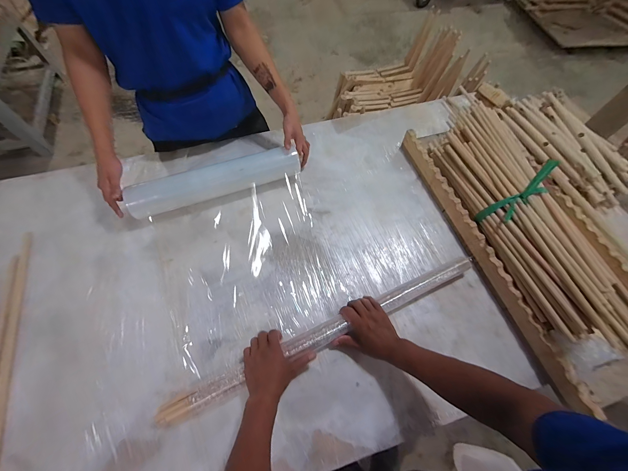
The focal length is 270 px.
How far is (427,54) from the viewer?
5.084 ft

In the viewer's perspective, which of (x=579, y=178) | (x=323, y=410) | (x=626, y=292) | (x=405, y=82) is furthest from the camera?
(x=405, y=82)

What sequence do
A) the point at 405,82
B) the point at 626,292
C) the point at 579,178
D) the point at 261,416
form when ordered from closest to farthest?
the point at 261,416 → the point at 626,292 → the point at 579,178 → the point at 405,82

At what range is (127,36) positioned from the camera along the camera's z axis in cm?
62.5

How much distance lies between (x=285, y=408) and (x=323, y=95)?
2243mm

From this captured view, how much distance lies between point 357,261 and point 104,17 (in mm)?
826

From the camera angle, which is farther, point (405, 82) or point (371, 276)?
point (405, 82)

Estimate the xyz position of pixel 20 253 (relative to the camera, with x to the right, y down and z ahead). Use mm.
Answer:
(-817, 49, 741)

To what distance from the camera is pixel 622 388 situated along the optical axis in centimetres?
61.9

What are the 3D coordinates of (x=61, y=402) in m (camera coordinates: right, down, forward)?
(-0.554, 0.365, 0.585)

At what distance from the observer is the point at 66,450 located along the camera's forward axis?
54.8 cm

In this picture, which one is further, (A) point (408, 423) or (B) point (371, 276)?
(B) point (371, 276)

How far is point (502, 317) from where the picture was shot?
700 millimetres

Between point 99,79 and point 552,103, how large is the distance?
1.372 m

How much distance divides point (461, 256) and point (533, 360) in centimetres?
29.5

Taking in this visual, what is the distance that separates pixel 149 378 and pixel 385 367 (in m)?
0.545

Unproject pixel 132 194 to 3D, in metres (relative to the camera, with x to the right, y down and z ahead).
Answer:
(-0.498, -0.111, 0.731)

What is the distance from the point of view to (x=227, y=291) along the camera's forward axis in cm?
71.0

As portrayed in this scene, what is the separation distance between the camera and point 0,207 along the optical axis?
2.646 ft

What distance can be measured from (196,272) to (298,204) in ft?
1.150

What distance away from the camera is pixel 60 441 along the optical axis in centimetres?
55.4

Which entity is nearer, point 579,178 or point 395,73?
point 579,178

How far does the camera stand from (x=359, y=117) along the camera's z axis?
1063 mm
